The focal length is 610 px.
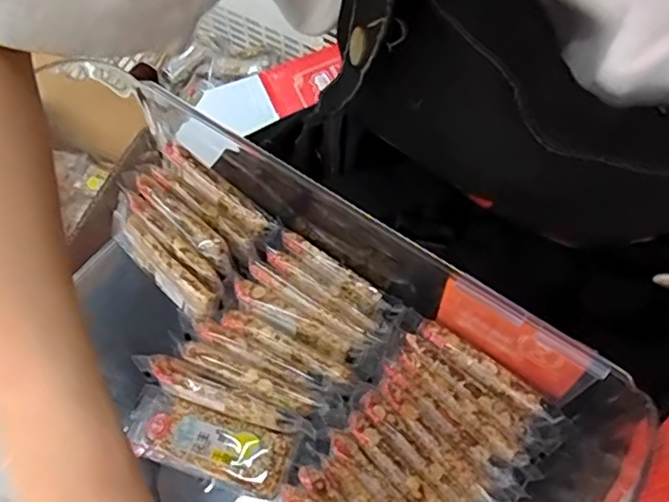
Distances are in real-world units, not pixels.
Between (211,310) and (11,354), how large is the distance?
14.5cm

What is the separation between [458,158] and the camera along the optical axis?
292 mm

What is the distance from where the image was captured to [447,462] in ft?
1.076

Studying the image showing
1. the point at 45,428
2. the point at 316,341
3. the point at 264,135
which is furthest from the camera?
the point at 264,135

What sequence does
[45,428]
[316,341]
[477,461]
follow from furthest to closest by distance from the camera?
[316,341]
[477,461]
[45,428]

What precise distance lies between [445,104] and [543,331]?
124 millimetres

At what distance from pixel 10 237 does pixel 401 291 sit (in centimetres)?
21.8

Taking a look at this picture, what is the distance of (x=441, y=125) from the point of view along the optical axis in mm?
273

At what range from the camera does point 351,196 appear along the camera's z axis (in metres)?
0.388

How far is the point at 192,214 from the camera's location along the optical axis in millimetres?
398

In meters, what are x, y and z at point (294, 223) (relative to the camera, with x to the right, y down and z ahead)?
(-0.025, -0.017, 0.390)

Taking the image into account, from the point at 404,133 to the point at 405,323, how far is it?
0.123m

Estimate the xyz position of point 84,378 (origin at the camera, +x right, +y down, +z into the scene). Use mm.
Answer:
(-103, 53, 248)

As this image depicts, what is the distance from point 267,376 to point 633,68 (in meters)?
0.247

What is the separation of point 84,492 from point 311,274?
18.5 centimetres

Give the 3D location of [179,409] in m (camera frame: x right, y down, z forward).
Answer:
(-0.092, 0.095, 0.362)

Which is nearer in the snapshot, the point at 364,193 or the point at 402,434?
the point at 402,434

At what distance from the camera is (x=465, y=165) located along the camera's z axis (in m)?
0.296

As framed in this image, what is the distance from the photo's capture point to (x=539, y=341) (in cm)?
31.0

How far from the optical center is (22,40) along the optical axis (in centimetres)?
25.0

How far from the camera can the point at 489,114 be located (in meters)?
0.243

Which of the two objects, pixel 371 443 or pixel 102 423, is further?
pixel 371 443

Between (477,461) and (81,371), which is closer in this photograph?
(81,371)
